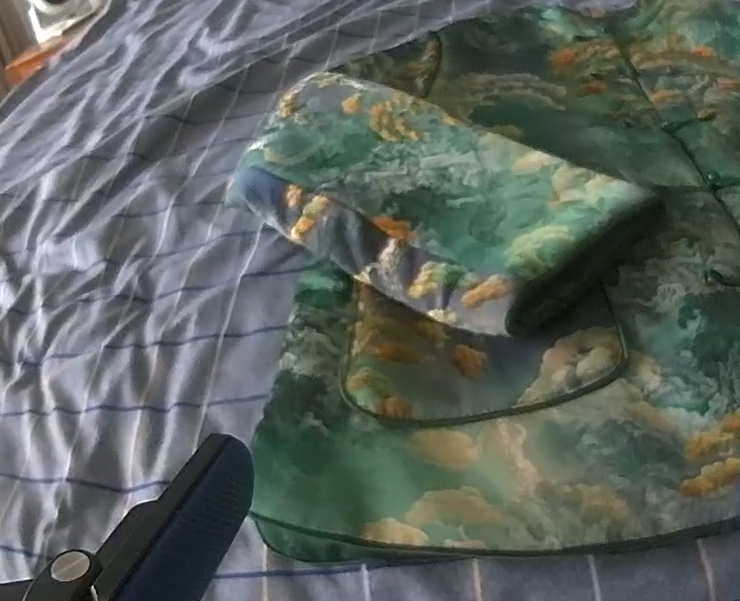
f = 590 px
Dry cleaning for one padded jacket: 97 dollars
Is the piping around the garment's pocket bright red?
No, it's dark green.
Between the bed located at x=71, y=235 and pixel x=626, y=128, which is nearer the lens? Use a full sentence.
Between pixel x=626, y=128 and the bed located at x=71, y=235, the one closer to the camera is pixel x=626, y=128.
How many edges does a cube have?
12 edges
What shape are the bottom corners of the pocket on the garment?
Rounded
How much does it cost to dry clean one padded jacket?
97 dollars
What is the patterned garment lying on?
The garment is lying on a bed covered with a lined cloth.
